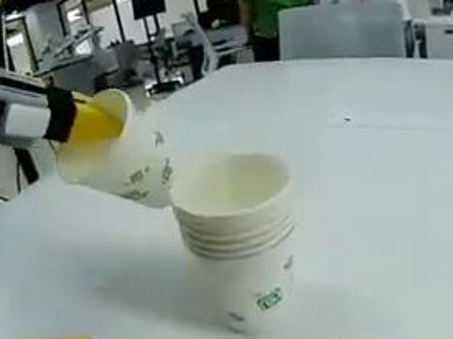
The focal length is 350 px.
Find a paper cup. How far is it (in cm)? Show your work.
Position in the image: (130, 167)
Endpoints: (108, 194), (134, 109)
Size in the image = sqrt((134 - 108)^2 + (194 - 109)^2) = 89 px
True size ≈ 6.4 cm
Depth = focal length * true size / size in the image = 350 * 6.4 / 89 = 25.2 cm
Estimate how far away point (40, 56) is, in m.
4.534
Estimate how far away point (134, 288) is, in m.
0.298
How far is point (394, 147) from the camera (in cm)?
43.5
